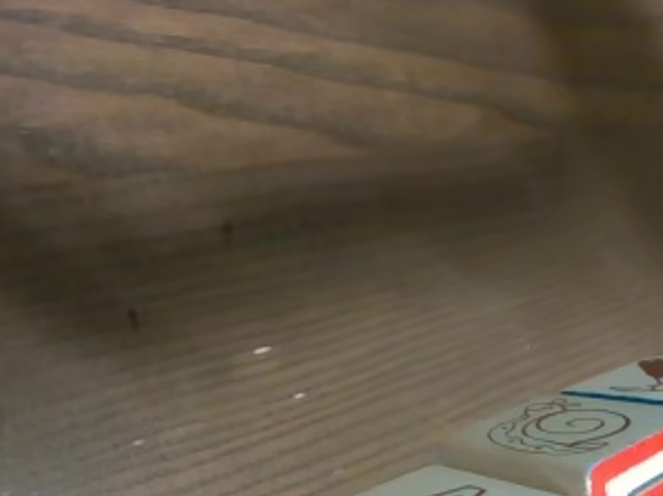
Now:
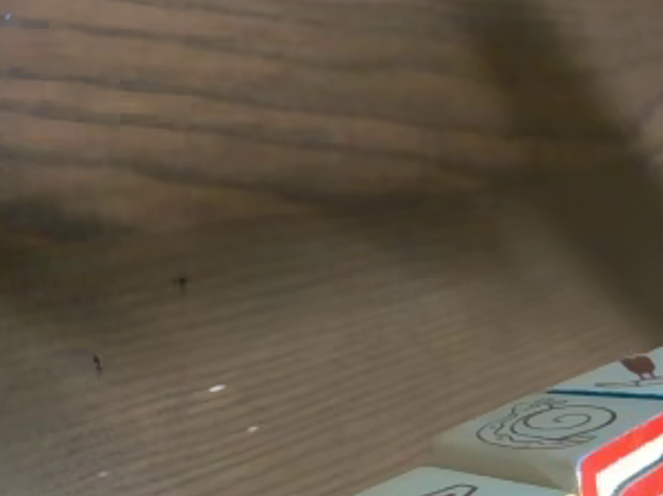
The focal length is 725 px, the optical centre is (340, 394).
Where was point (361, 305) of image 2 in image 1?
[416, 263]
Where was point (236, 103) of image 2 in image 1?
[290, 29]
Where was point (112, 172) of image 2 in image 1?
[153, 101]
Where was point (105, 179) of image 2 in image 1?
[145, 108]
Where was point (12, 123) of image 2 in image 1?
[42, 38]
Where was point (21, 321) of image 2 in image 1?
[50, 267]
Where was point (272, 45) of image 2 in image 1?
out of view
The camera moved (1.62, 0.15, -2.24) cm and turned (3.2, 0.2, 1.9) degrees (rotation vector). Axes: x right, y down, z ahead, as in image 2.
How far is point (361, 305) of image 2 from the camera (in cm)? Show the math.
In image 1: (416, 263)
Lens distortion: small
Corrected for the turn = (416, 263) rotated by (-3.2, -0.2, -1.9) degrees = (409, 302)
Disparity in x = 409 − 361 = 48 px
Pixels from centre = 409 − 340 = 69 px
Depth = (focal length × move right − pixels from centre × move ahead) ÷ disparity = (725 × 1.62 − 69 × (-2.24)) ÷ 48 = (1174.5 − (-154.56)) ÷ 48 = 1329.06 ÷ 48 = 27.7 cm
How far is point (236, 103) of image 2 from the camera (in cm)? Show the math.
In image 1: (290, 29)
Lens distortion: small
Corrected for the turn = (290, 29) rotated by (-3.2, -0.2, -1.9) degrees = (278, 80)
Disparity in x = 278 − 236 = 42 px
Pixels from centre = 278 − 340 = -62 px
Depth = (focal length × move right − pixels from centre × move ahead) ÷ disparity = (725 × 1.62 − (-62) × (-2.24)) ÷ 42 = (1174.5 − 138.88) ÷ 42 = 1035.62 ÷ 42 = 24.7 cm
